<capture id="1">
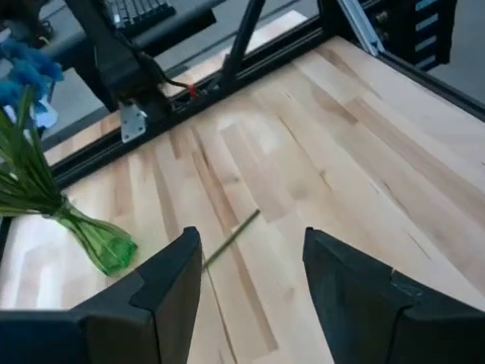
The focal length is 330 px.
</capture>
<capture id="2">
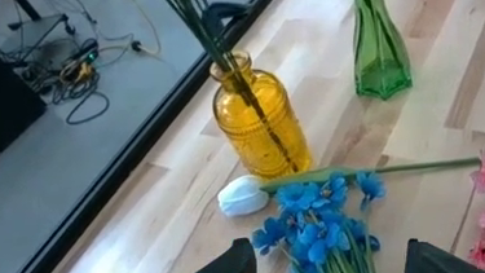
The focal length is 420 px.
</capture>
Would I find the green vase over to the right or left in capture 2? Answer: right
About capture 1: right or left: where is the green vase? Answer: left
